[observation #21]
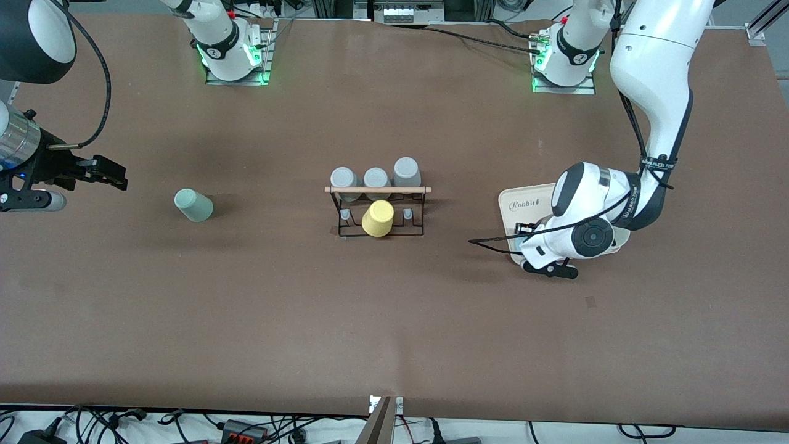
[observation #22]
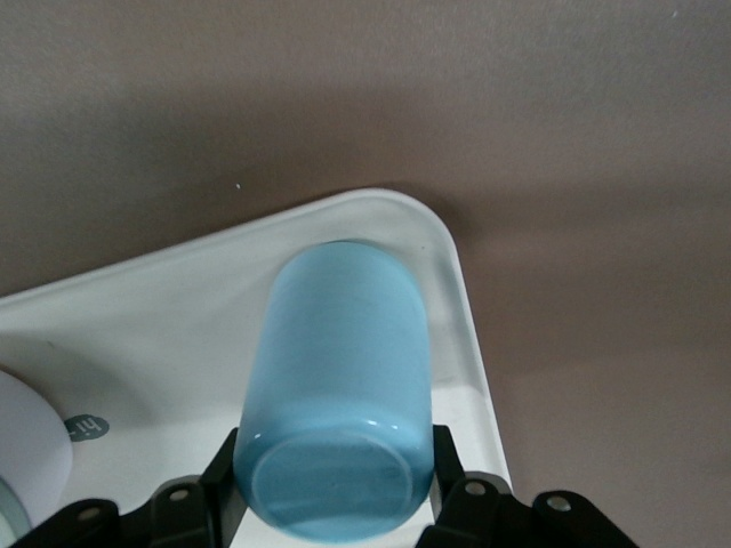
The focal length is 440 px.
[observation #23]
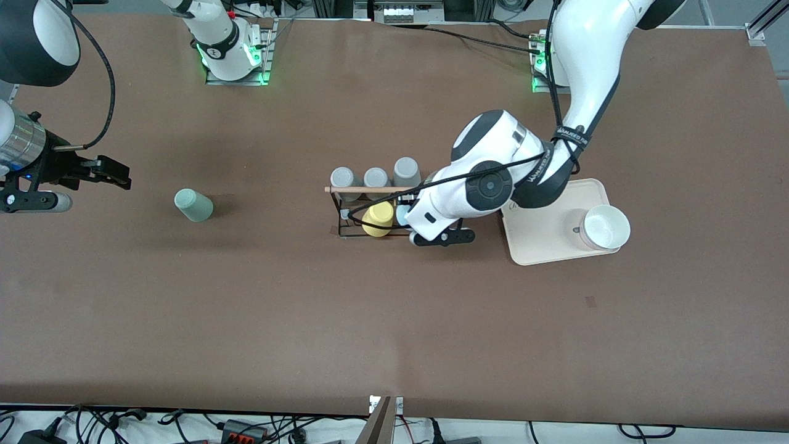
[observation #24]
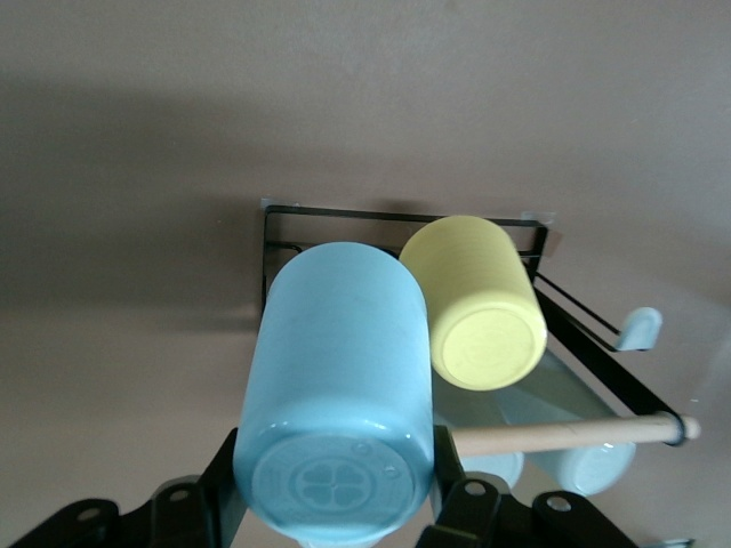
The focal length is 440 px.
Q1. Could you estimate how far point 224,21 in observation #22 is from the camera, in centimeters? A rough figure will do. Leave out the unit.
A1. 15

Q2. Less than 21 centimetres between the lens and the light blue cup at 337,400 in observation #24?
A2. yes

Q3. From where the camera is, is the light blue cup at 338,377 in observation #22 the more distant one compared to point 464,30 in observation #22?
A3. no

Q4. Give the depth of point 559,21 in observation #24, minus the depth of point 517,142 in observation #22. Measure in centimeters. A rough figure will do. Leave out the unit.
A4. 14

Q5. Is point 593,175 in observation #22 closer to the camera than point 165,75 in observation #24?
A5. yes

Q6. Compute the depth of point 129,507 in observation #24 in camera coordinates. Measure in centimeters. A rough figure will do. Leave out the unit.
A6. 41

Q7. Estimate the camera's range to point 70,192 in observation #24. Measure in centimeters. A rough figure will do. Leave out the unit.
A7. 29

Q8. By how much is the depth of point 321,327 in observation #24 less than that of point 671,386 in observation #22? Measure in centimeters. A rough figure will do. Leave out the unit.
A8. 8

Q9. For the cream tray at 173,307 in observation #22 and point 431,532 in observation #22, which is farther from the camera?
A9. cream tray at 173,307 in observation #22

